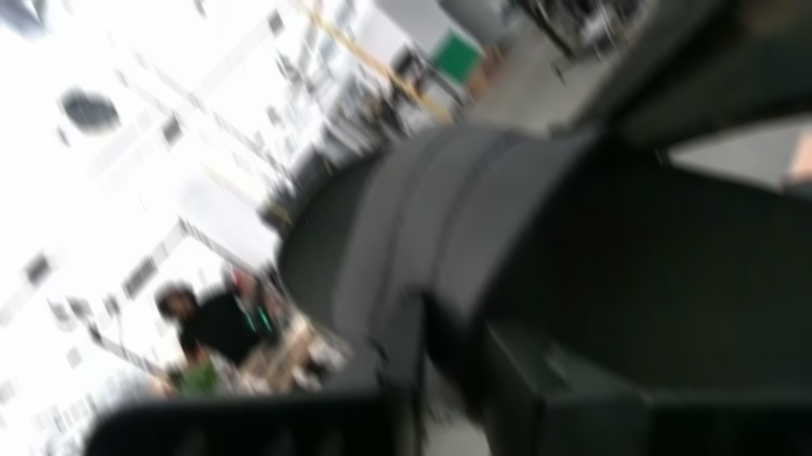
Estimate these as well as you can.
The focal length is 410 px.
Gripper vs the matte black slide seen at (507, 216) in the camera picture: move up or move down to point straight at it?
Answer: up
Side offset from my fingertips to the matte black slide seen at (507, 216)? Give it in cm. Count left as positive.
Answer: -1.2
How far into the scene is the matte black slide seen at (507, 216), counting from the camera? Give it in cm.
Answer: 9.1
